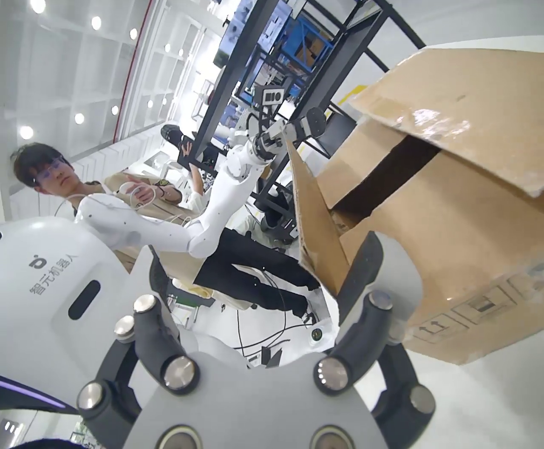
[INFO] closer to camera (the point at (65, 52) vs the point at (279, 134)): the point at (279, 134)
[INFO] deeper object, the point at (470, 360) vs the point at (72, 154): the point at (72, 154)
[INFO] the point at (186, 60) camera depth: 177.0 inches
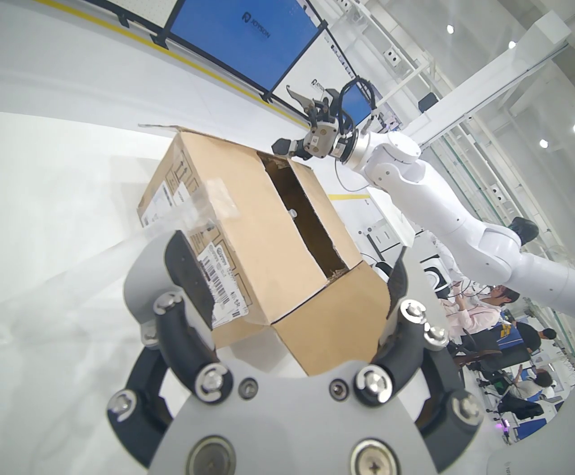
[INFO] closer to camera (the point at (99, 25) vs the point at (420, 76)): the point at (99, 25)
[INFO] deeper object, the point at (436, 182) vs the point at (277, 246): the point at (436, 182)
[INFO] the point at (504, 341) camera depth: 94.9 inches
